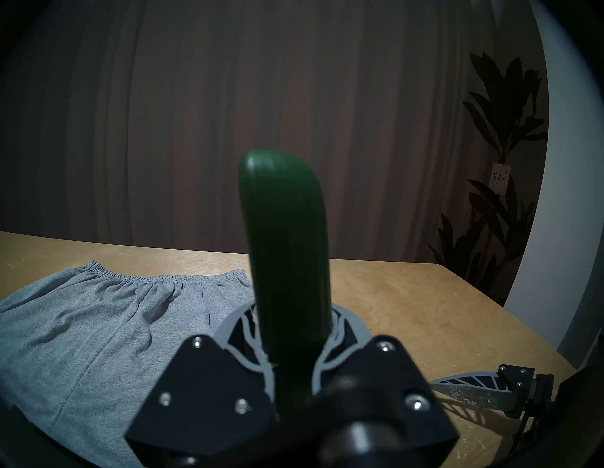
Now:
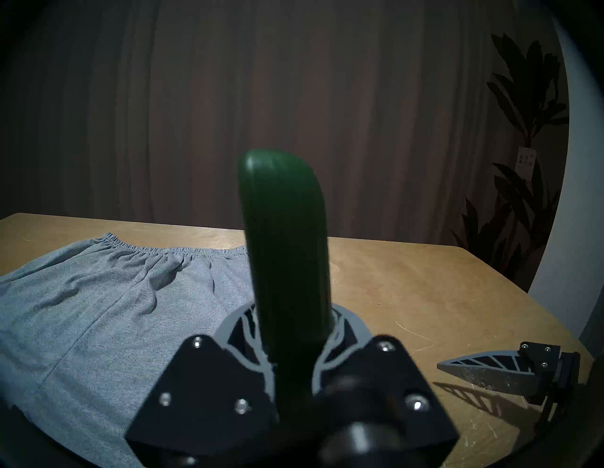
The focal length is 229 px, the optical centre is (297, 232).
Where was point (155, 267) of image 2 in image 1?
[145, 299]
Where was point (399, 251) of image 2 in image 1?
[383, 272]
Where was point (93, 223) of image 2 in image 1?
[74, 246]
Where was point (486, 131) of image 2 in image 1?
[461, 148]
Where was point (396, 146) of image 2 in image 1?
[375, 164]
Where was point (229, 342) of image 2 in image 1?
on the gripper
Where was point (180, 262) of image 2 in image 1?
[171, 292]
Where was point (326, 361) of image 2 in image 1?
on the gripper
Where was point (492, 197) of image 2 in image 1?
[467, 211]
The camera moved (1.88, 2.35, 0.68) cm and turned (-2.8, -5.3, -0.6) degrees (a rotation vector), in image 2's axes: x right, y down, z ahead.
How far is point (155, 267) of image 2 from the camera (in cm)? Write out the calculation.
Same point in image 1: (145, 299)
Lens distortion: too large to triangulate
Depth by eye ≈ 28.2 cm
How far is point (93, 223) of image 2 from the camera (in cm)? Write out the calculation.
Same point in image 1: (74, 246)
Lens distortion: too large to triangulate
Depth by eye ≈ 43.4 cm
